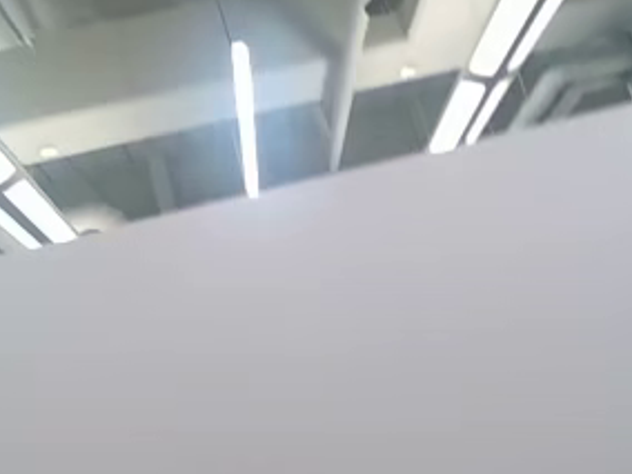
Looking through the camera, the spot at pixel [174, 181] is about 438.6 centimetres away.
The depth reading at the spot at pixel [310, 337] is 47.7 centimetres.
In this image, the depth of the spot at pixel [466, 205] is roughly 49.7 centimetres.
